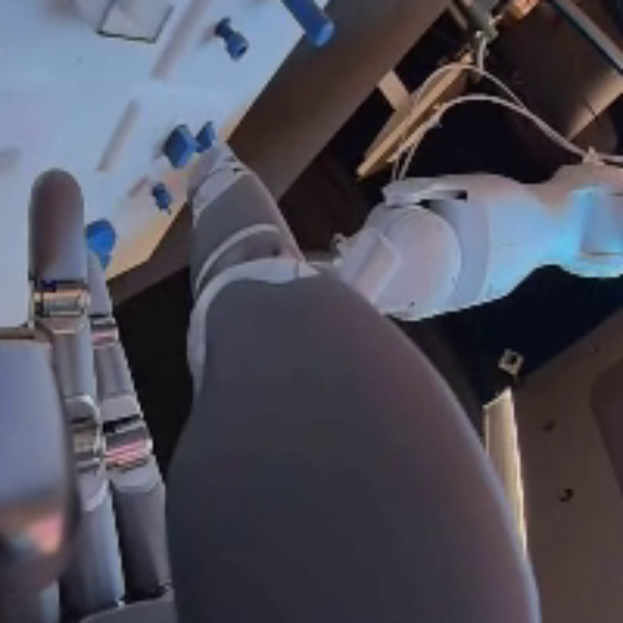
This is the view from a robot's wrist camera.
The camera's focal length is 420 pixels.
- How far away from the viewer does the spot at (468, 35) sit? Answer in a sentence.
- The spot at (468, 35) appears at a camera distance of 133.9 cm.
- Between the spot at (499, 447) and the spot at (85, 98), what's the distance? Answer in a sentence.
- Taking depth into account, the spot at (499, 447) and the spot at (85, 98) are 306.5 cm apart.
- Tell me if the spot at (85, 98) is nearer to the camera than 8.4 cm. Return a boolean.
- false
